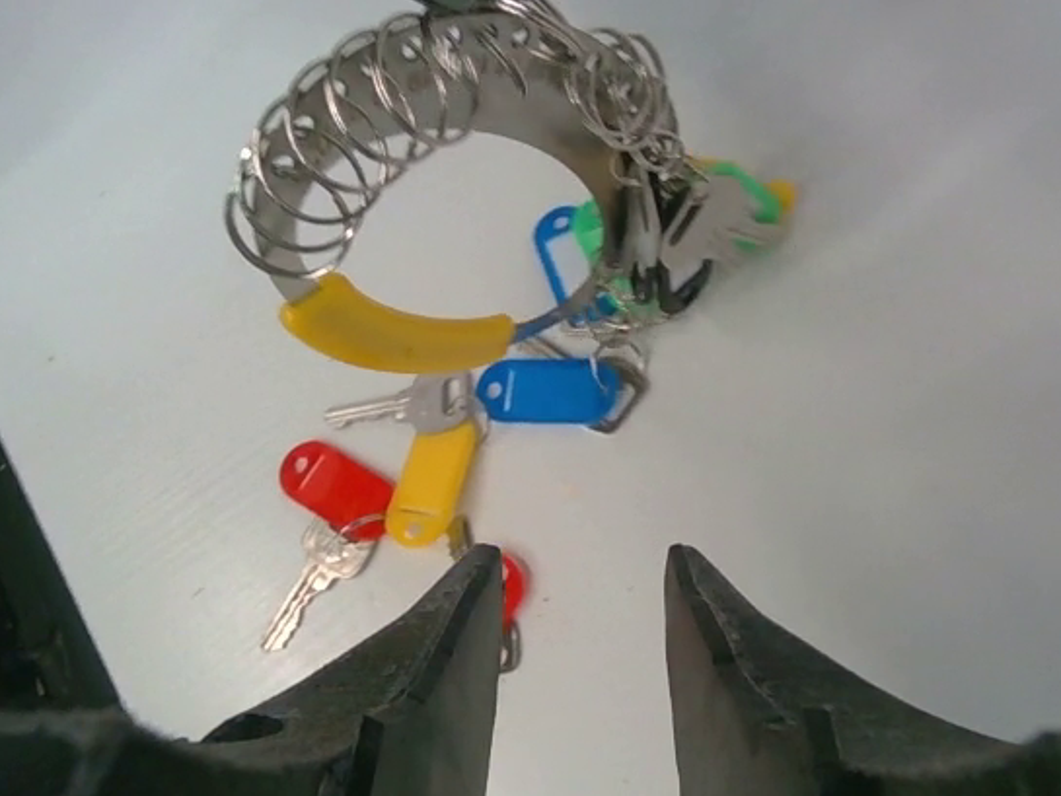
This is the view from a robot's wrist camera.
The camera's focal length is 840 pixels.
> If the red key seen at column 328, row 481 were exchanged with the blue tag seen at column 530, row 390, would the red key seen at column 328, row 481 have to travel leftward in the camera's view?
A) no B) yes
A
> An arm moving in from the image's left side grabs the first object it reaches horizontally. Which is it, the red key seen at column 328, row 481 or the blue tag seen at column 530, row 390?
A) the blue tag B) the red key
B
